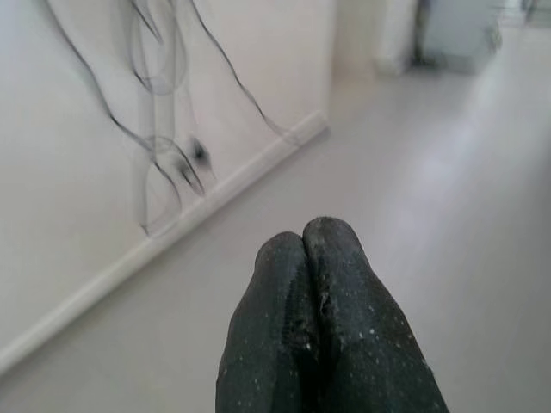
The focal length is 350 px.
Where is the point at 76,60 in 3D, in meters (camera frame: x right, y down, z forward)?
(-0.382, -0.274, 0.670)

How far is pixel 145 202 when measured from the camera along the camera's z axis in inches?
37.01

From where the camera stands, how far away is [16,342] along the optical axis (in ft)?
2.601

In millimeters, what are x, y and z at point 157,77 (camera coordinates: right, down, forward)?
(-281, -301, 838)

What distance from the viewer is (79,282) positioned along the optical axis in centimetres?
86.0

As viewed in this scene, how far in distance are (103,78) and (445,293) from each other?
988 mm

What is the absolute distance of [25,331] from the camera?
2.625 feet

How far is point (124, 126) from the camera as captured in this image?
809mm

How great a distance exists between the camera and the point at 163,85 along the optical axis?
2.815ft

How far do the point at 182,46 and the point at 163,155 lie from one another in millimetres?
280

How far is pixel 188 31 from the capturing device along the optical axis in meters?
0.865

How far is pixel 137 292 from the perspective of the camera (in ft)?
3.155

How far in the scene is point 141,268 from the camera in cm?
99.6

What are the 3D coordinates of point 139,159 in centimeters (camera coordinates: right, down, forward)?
(-34.1, -10.9, 87.5)

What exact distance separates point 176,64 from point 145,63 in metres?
0.089

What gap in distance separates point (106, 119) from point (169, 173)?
24.5 centimetres

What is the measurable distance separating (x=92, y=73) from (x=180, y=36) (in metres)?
0.247

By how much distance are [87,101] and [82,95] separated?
0.016 m
